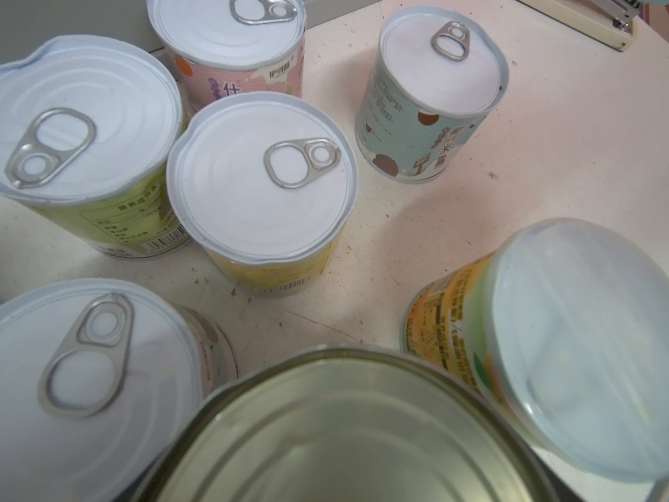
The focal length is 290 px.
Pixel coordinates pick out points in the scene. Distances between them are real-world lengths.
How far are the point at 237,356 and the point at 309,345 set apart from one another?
1.47 inches

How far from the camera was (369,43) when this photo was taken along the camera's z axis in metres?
0.236

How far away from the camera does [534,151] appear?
8.92 inches

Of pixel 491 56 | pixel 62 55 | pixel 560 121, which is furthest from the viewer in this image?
pixel 560 121

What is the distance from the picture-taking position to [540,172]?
0.221 m

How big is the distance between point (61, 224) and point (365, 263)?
0.468 ft

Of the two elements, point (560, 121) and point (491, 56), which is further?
point (560, 121)

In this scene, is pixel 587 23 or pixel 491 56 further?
pixel 587 23

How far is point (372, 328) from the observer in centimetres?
16.6

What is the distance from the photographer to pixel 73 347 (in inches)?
3.61

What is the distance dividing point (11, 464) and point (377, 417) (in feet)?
0.330

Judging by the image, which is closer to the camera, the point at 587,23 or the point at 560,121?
the point at 560,121

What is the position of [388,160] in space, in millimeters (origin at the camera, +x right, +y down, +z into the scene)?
(36, -55, 186)

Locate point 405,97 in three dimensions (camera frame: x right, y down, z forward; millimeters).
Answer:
(37, -74, 146)

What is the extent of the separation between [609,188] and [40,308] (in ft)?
1.140

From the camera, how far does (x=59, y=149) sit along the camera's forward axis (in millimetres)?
111

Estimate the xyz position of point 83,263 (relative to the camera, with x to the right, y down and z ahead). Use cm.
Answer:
(-13.1, 0.6, 15.6)

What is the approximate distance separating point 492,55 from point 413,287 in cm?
13.4

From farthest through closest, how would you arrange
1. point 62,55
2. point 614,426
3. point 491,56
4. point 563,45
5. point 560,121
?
point 563,45
point 560,121
point 491,56
point 62,55
point 614,426

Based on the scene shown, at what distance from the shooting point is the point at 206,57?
0.133 m

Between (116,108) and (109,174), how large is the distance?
0.029 meters

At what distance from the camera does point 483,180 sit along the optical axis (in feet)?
0.690

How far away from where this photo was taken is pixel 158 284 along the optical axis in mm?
157
